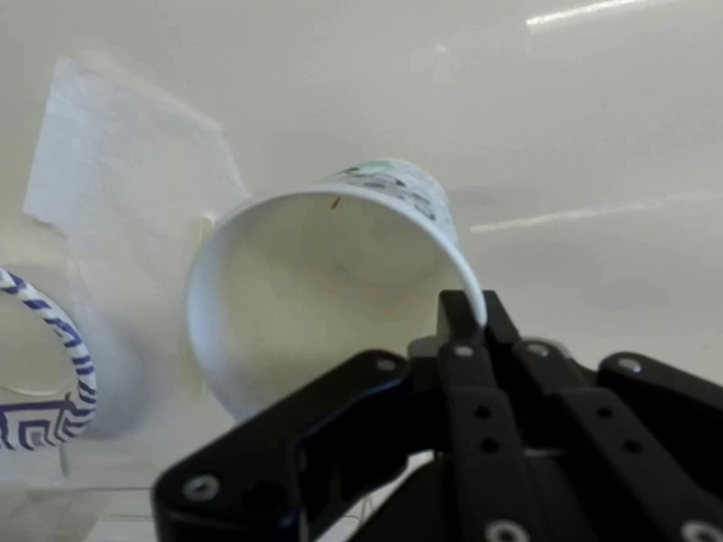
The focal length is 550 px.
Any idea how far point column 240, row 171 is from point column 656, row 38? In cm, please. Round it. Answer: 22 centimeters
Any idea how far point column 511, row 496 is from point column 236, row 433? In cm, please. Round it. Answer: 5 centimeters
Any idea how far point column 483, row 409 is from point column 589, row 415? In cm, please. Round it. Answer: 2 centimeters
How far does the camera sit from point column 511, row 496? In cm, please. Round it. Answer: 7 centimeters
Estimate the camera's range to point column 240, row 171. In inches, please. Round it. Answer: 13 inches
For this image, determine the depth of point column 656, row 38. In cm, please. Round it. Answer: 26 centimeters
